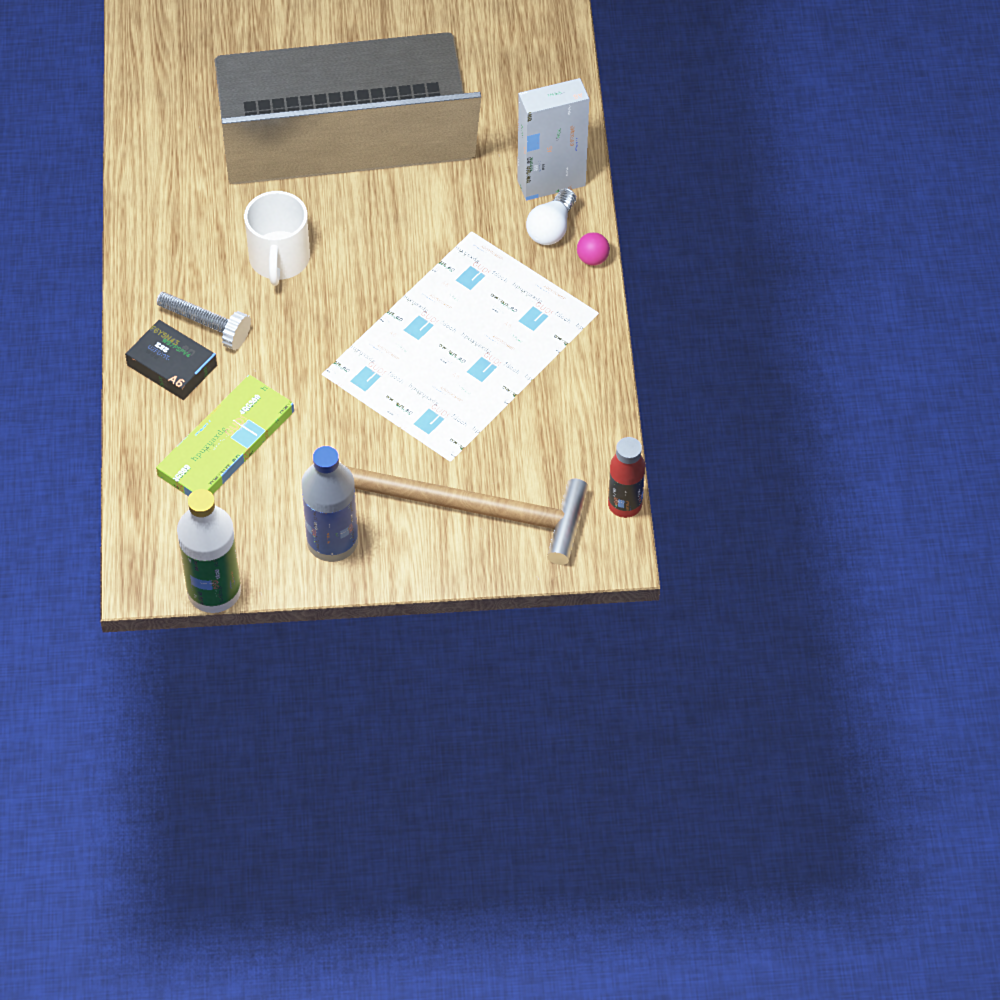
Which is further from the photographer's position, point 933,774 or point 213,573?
point 933,774

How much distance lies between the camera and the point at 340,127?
3719 millimetres

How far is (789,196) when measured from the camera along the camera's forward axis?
4903 mm

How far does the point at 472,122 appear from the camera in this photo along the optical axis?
148.04 inches

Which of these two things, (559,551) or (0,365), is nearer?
(559,551)

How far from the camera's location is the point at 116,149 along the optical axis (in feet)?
12.770

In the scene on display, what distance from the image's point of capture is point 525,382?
144.97 inches

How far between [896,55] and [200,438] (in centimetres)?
194.1

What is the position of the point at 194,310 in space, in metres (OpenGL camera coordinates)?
(-0.387, 0.240, -3.703)

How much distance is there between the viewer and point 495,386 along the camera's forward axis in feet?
12.069

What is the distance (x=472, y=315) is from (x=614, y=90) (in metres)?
1.394

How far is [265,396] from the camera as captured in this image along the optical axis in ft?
11.956

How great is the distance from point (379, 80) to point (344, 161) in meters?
0.172

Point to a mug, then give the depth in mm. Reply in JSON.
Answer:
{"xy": [277, 235], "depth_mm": 3807}

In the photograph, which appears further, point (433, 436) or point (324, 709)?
point (324, 709)

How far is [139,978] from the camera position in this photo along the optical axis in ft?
13.489

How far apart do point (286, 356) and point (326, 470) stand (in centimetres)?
34.6

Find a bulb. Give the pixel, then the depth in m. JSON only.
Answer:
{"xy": [551, 218], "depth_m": 3.765}

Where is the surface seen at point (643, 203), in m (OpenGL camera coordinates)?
(0.240, 0.496, -4.894)
